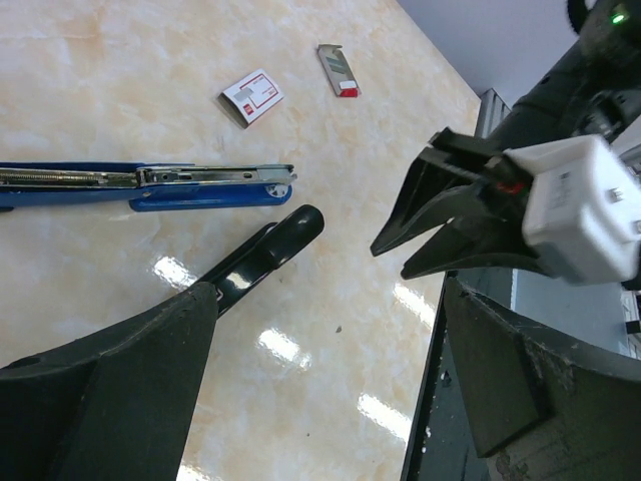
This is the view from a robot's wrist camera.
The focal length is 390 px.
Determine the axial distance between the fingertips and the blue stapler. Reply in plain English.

Depth-wise, along the approach, the blue stapler lies in front of the fingers by 13.7 cm.

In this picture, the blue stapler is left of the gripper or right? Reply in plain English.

In this image, the blue stapler sits on the gripper's left.

